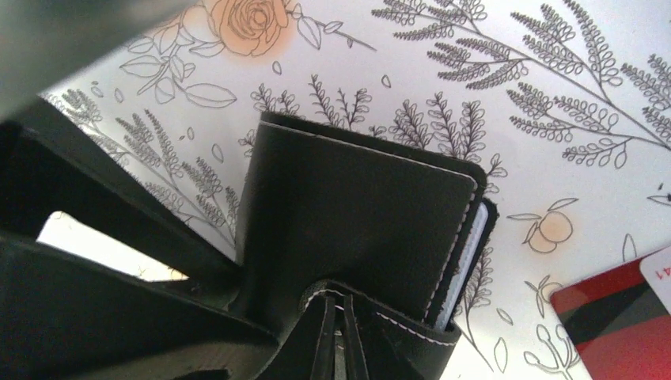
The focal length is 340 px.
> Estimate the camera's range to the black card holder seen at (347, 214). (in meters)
approximately 0.096m
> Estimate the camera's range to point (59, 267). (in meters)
approximately 0.046m
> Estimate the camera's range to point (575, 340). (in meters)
approximately 0.103m
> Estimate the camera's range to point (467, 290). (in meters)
approximately 0.109m
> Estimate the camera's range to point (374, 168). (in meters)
approximately 0.092m
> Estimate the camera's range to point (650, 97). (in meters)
approximately 0.093m
